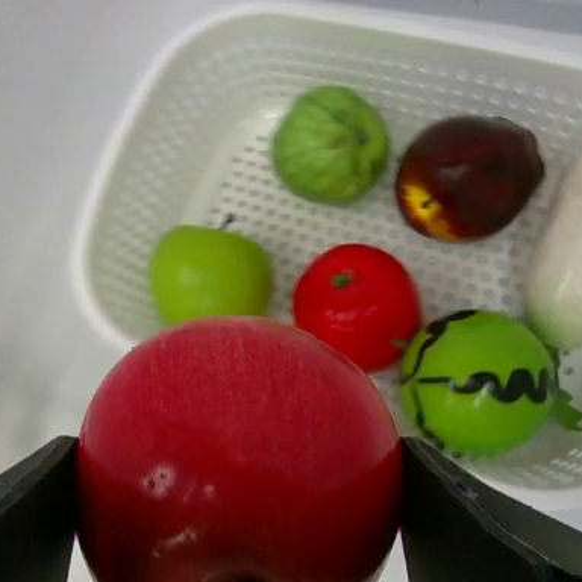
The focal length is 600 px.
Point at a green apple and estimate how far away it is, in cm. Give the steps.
Location: (211, 272)
Edge pixels: (150, 277), (270, 264)
Size in pixels = sqrt((270 - 150)^2 + (277 - 264)^2) = 121 px
Actual size ≈ 7.5 cm
Depth = focal length * actual size / size in pixels = 600 * 7.5 / 121 = 37.2 cm
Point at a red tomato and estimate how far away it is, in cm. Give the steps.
Location: (355, 299)
Edge pixels: (308, 266), (413, 336)
Size in pixels = sqrt((413 - 308)^2 + (336 - 266)^2) = 126 px
Actual size ≈ 7.3 cm
Depth = focal length * actual size / size in pixels = 600 * 7.3 / 126 = 34.8 cm
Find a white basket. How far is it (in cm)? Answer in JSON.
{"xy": [187, 159], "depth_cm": 42.7}
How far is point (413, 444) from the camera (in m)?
0.137
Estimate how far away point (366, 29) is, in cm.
35.1
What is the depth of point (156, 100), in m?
0.387
